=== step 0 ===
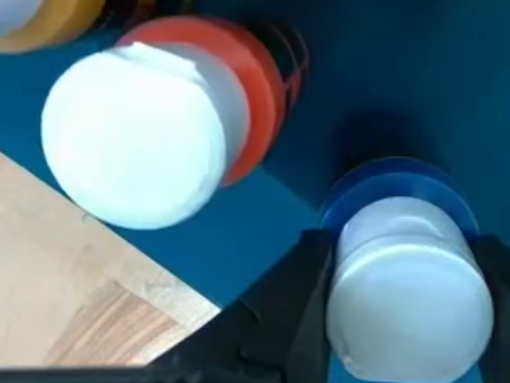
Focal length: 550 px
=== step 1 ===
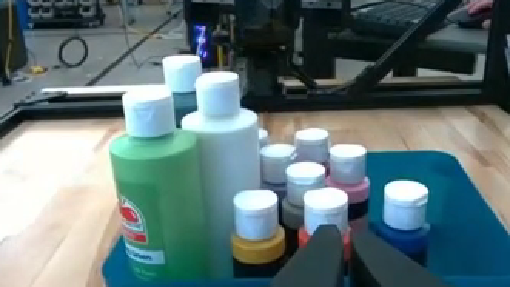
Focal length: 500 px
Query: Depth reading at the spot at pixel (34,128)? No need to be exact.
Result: Approx. 642 millimetres.
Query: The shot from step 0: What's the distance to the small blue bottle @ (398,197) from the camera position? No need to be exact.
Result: Approx. 101 millimetres.
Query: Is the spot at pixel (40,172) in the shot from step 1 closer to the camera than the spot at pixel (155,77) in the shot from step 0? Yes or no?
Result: No.
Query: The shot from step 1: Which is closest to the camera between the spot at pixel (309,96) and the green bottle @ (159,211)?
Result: The green bottle @ (159,211).
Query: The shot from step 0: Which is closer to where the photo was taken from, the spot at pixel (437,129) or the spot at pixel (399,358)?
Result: The spot at pixel (399,358).
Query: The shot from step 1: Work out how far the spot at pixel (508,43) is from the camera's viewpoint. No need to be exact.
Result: Approx. 720 millimetres.
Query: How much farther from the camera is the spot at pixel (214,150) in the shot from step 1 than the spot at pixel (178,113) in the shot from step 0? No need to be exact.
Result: 222 millimetres.
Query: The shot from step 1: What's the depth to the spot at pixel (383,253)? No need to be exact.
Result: Approx. 89 millimetres.
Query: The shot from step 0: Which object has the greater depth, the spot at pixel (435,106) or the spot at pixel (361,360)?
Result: The spot at pixel (435,106).
